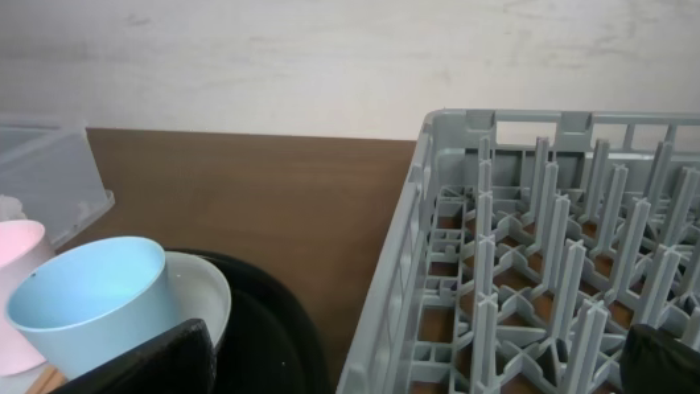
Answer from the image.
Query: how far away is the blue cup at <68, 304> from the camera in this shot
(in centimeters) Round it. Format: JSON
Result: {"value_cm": 25}
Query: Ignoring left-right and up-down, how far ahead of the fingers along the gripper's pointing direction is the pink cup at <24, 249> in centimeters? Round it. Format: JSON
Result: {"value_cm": 17}
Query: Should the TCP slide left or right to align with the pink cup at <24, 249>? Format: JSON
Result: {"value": "left"}
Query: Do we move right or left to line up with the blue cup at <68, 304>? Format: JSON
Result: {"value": "left"}
